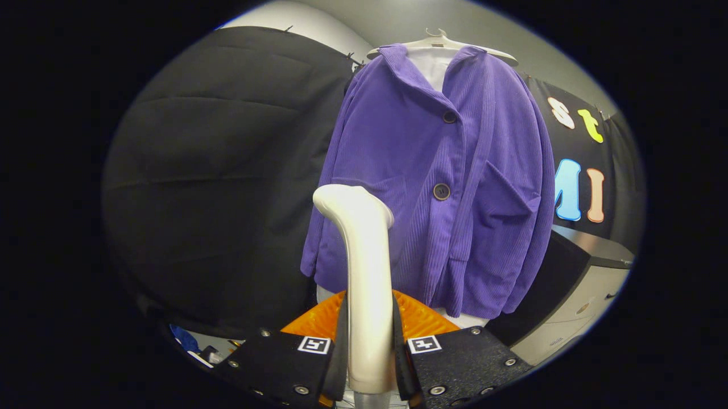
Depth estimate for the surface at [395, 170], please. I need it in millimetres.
Looks like 240 millimetres.
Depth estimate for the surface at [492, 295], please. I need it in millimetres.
Looks like 185 millimetres.
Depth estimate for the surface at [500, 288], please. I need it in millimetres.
Looks like 181 millimetres.
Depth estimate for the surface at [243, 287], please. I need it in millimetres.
Looks like 658 millimetres.
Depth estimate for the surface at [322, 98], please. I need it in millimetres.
Looks like 732 millimetres.
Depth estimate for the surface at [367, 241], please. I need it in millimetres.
Looks like 133 millimetres.
